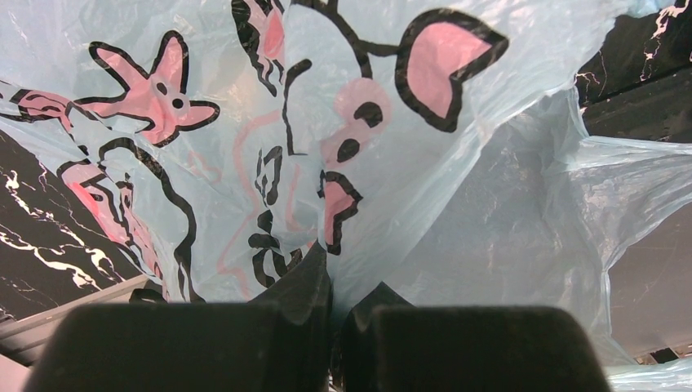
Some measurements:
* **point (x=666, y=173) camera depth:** 37.2 centimetres
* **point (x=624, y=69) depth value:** 29.1 centimetres
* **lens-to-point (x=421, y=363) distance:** 3.0 centimetres
